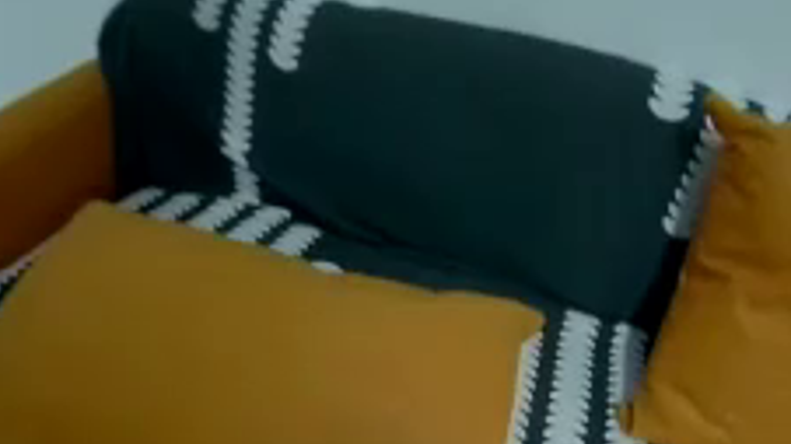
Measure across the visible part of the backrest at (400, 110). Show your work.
Actual span ≈ 28.6 cm
Edges: (368, 241), (424, 17)
Span in pixels = sqrt((424 - 368)^2 + (241 - 17)^2) = 231 px
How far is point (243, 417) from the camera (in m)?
0.375
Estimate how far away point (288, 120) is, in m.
0.666
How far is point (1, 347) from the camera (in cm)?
42.2
